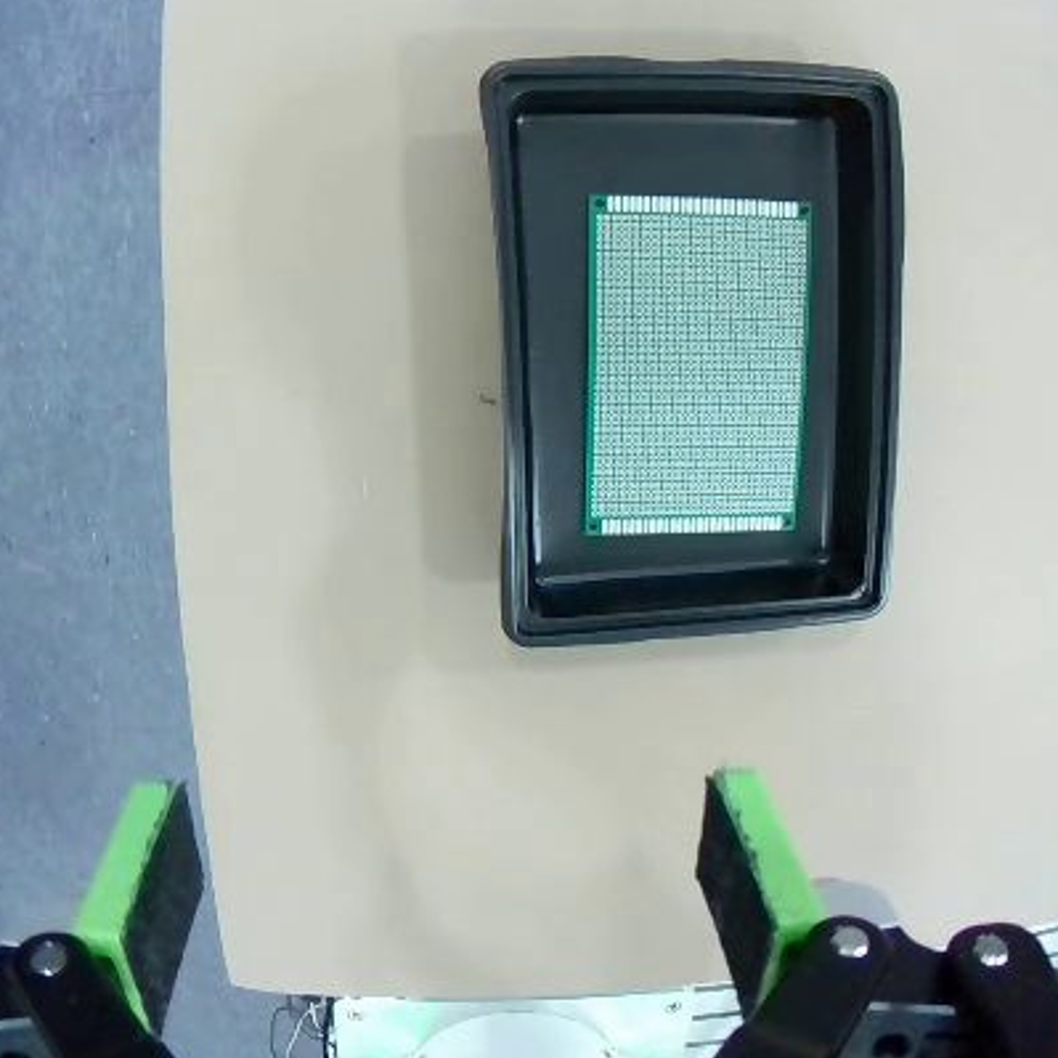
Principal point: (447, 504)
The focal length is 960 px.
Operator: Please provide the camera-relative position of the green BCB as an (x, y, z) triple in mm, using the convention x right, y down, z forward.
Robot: (88, -48, 324)
